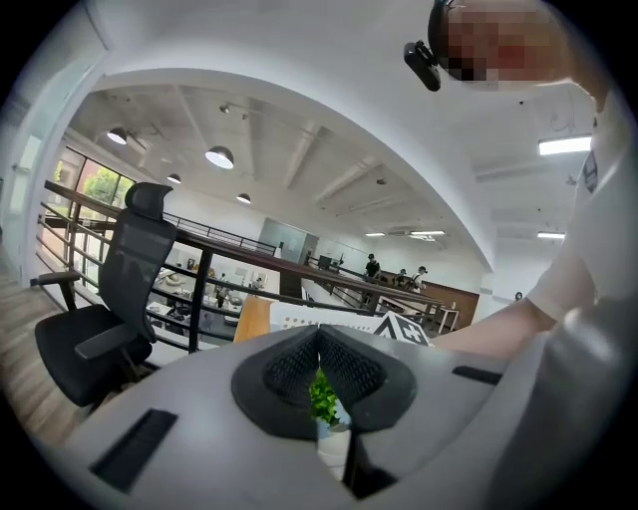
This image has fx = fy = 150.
Query: how much behind the spot at pixel (385,324) is the spot at pixel (254,143)
(1) 3.43 m (2) 4.85 m
Result: 1
Query: how much behind the spot at pixel (233,129) is the spot at pixel (202,226)
(1) 0.52 m (2) 2.34 m (3) 0.86 m (4) 1.42 m
Result: 2
Query: camera to the spot at pixel (309,263) distance pls
(1) 6.32 m (2) 4.34 m
Result: 1
Query: For the log: distance between the spot at pixel (402,263) and the spot at pixel (385,324)?
(1) 4.14 m (2) 9.47 m (3) 6.26 m
Result: 3
